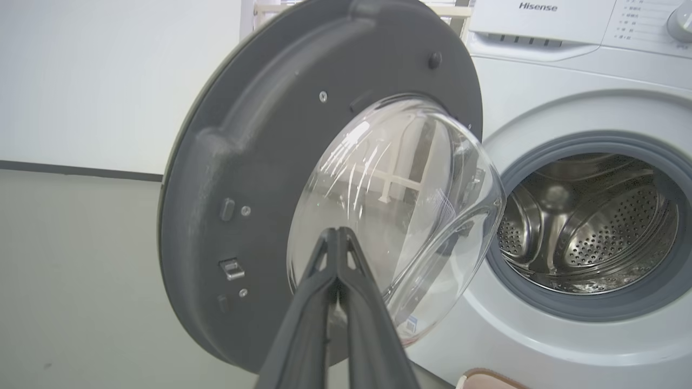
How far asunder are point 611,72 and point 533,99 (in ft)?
0.356

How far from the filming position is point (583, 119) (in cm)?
42.8

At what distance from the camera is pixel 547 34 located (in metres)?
0.428

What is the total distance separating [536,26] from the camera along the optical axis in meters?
0.436

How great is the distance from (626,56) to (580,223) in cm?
48.8

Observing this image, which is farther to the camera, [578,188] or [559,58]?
[578,188]

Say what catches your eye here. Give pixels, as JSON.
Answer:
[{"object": "dark skirting strip", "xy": [81, 170]}]

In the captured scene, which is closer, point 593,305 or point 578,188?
point 593,305

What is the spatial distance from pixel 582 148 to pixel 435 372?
59.7 centimetres

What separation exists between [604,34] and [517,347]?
1.923 ft

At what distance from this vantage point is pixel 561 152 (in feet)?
1.477

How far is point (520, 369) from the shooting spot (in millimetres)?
536

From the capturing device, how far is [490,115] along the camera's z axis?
0.498 m

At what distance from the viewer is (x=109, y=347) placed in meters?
0.570

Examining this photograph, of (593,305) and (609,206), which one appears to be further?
(609,206)

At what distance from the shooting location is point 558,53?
0.424 m

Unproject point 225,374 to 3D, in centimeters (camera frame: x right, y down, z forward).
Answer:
(-25.6, 41.0, 56.6)

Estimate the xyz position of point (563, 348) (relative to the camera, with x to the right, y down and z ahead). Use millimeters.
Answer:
(431, 321, 500)
